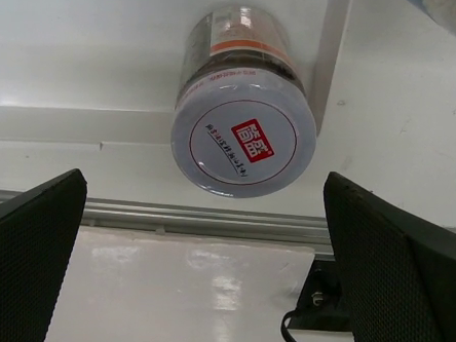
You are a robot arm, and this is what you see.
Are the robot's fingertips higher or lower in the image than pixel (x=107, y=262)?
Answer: higher
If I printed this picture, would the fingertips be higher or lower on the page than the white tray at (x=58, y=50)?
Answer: lower
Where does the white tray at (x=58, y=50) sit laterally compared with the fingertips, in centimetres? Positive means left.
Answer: +9.4
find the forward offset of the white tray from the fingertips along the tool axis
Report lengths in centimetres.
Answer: 11.2
